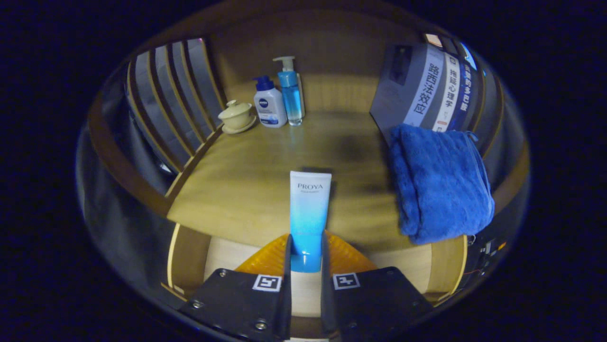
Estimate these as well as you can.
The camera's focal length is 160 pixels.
Work out how far point (295, 218) is from the camera's viewpoint.
approximately 14.7 centimeters
Work out how far the white-and-blue cosmetic tube @ (308, 209) is from the camera's viewpoint.
approximately 14.6 centimeters
Work out how far the grey box @ (414, 86) is from the camera's viewpoint.
approximately 15.6 centimeters
Work out how far the folded blue towel @ (438, 181) is from the camera's viewpoint.
approximately 13.2 centimeters
Work out how far the blue pump bottle @ (290, 92) is from the camera's viewpoint.
approximately 27.4 centimeters
